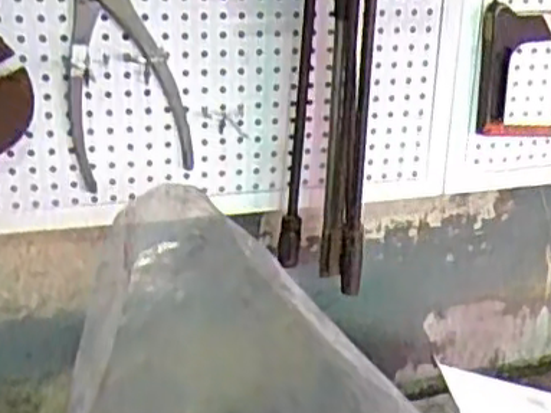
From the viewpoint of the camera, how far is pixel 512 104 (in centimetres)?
82.2

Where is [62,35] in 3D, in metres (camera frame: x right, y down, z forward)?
(-0.170, -0.138, 0.701)

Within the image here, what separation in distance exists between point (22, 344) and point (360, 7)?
456mm

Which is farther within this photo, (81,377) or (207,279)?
(207,279)

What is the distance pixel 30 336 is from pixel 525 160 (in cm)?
52.2

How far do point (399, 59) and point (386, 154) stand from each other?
0.095 meters

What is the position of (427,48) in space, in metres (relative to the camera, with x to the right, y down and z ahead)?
(0.145, -0.150, 0.799)

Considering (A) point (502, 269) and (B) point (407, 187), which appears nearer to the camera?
(B) point (407, 187)

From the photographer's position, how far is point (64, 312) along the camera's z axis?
2.766 ft

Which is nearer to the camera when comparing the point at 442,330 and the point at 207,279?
the point at 207,279

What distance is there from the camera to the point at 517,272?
3.241 ft

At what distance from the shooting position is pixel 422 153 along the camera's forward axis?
835 mm

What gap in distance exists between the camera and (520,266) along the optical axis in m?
0.980

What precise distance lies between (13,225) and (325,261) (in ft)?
0.907

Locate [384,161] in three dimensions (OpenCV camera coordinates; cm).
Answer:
(10.7, -4.4, 82.9)

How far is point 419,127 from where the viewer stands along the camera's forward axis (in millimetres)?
817

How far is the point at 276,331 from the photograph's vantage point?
505mm

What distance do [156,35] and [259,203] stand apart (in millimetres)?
184

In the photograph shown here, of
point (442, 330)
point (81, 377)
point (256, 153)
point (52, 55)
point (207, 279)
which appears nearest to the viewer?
point (81, 377)

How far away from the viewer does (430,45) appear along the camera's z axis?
2.627ft

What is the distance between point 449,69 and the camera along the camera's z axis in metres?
0.823

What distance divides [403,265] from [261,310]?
1.523ft

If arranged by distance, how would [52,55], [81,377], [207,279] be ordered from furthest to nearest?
[52,55] > [207,279] > [81,377]
